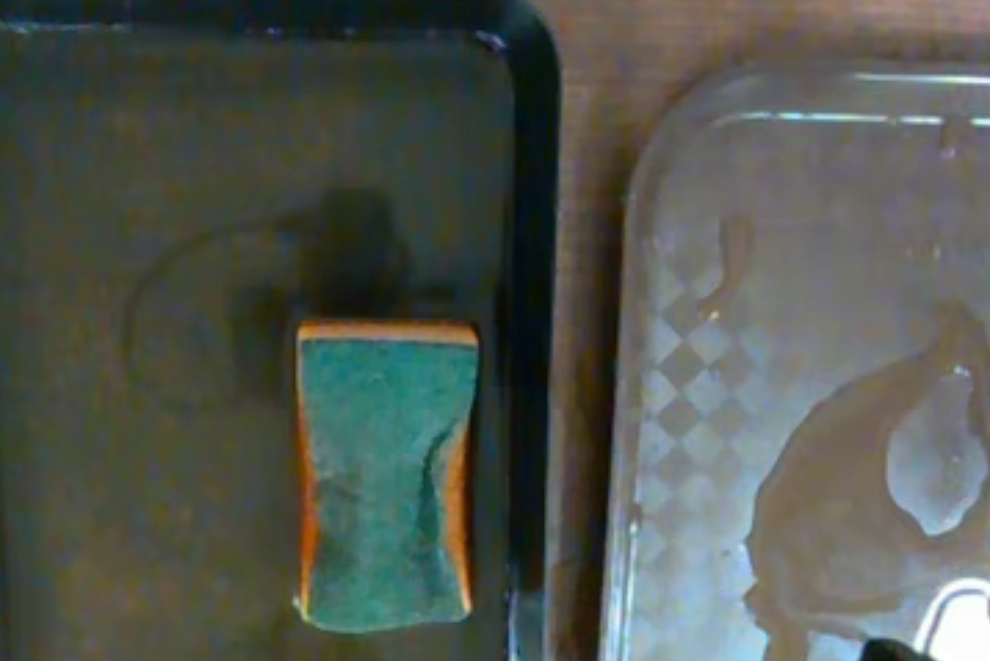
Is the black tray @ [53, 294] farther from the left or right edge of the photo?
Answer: right
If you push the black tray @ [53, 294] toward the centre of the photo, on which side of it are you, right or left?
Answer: left
